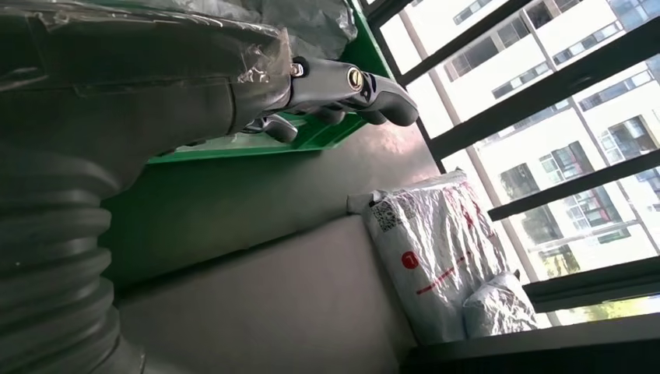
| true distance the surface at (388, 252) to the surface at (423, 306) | 7.0 centimetres |
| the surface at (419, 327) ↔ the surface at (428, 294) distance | 3.8 centimetres |
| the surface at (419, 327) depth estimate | 37.5 centimetres |
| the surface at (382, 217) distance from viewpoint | 39.9 centimetres |
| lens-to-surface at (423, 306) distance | 37.6 centimetres |
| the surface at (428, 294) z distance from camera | 37.8 centimetres |
